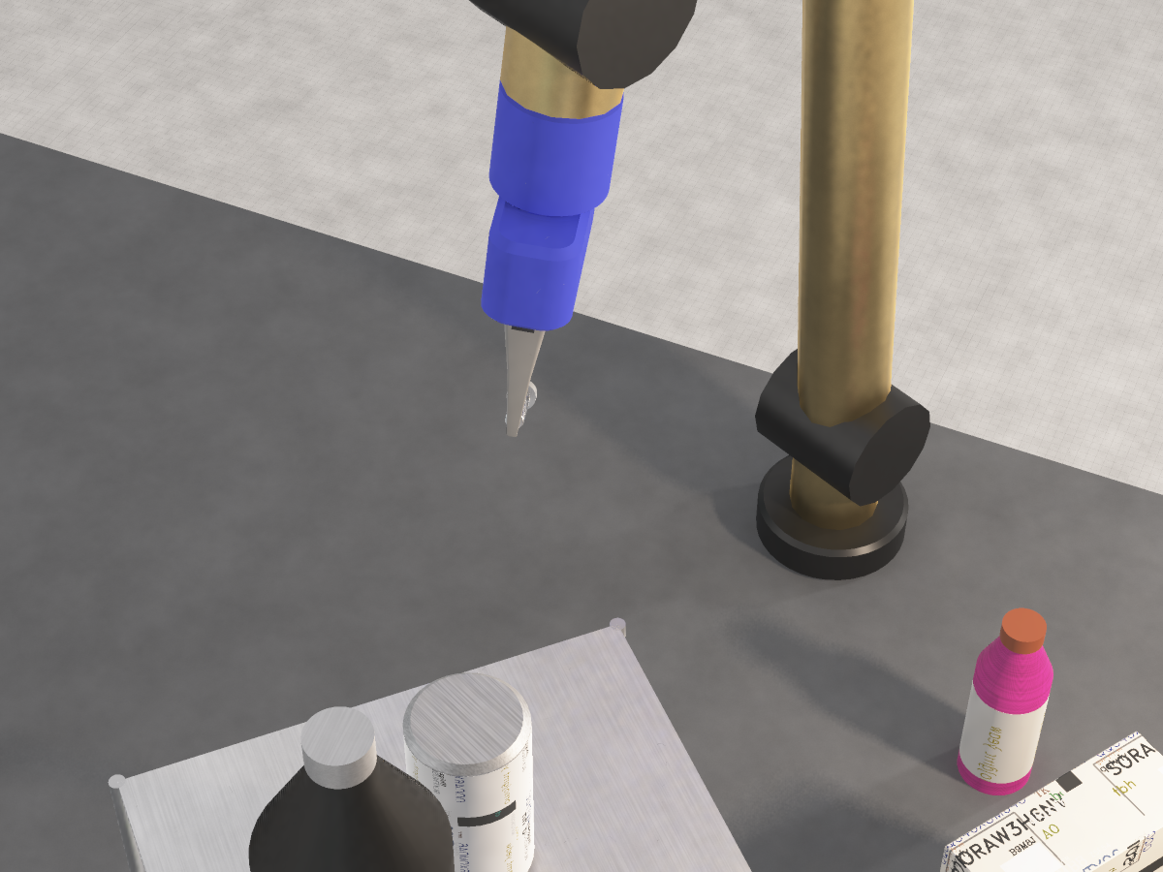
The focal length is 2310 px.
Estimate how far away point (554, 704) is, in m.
1.343
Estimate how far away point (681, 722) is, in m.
1.706
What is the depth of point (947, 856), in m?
1.406
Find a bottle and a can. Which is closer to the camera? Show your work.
Bottle: pixel (1006, 706), depth ~ 158.8 cm
Can: pixel (476, 767), depth ~ 116.3 cm
Comparison: 116.3 < 158.8
Closer: can
